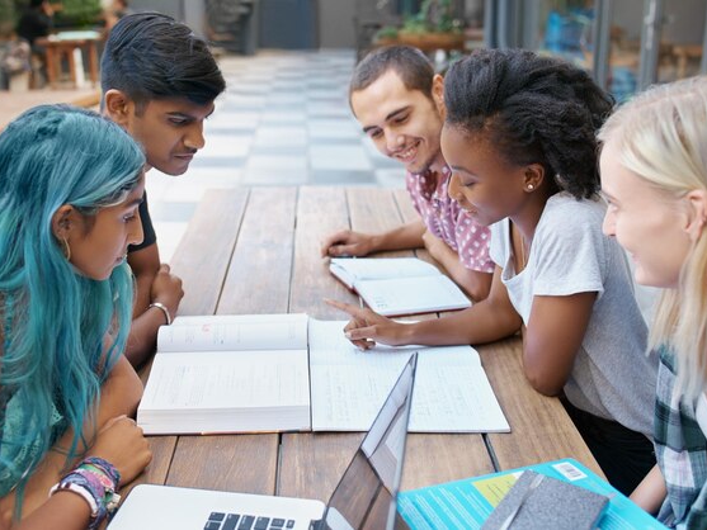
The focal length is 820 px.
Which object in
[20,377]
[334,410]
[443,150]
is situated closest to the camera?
[20,377]

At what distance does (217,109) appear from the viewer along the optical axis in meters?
7.84

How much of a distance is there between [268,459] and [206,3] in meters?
12.7

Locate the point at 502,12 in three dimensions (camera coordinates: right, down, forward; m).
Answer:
(1.33, -2.27, 7.31)

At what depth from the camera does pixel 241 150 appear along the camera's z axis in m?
5.97

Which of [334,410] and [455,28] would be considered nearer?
[334,410]

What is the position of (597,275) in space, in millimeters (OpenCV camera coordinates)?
(386, 17, 1293)

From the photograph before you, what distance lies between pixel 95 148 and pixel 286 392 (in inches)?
17.7

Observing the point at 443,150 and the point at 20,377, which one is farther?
the point at 443,150

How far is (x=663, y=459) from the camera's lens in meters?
1.10

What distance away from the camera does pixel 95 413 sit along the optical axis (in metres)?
1.14

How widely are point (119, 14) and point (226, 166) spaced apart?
6122 millimetres

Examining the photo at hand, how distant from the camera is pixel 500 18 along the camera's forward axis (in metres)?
7.35

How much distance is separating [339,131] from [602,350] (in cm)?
567

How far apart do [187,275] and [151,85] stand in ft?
1.56

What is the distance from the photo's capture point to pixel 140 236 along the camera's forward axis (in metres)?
1.12

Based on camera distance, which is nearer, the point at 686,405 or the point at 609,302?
the point at 686,405

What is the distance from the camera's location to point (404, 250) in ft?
6.91

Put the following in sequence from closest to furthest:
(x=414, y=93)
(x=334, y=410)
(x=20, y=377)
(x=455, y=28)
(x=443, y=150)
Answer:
(x=20, y=377)
(x=334, y=410)
(x=443, y=150)
(x=414, y=93)
(x=455, y=28)

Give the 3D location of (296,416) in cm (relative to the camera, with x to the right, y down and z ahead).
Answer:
(-8, 22, 117)

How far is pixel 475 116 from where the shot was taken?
4.45ft

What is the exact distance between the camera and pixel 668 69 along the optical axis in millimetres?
4951

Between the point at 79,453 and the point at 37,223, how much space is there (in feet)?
1.03
